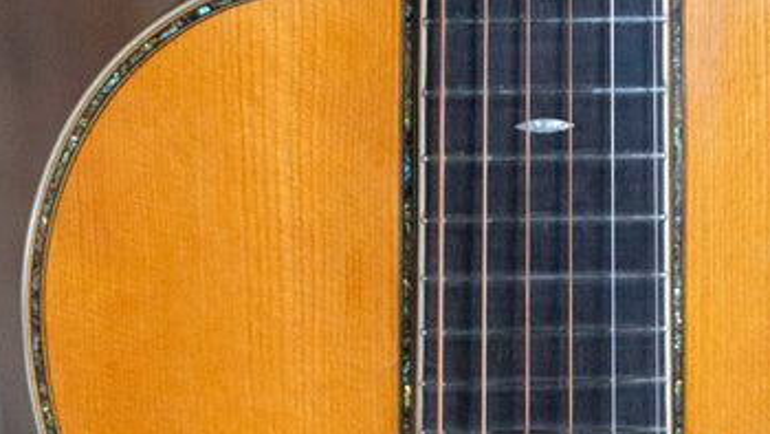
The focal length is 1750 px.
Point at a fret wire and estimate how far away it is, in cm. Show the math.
Location: (540, 331)
Edges: (419, 331), (665, 329)
Size in pixels = √((665 - 419)² + (331 - 329)²) = 246 px
Physical size ≈ 5.8 cm
Depth = focal length × physical size / size in pixels = 1750 × 5.8 / 246 = 41.3 cm
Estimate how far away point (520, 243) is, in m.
0.408
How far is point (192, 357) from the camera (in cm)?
40.7
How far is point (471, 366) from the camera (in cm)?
40.8
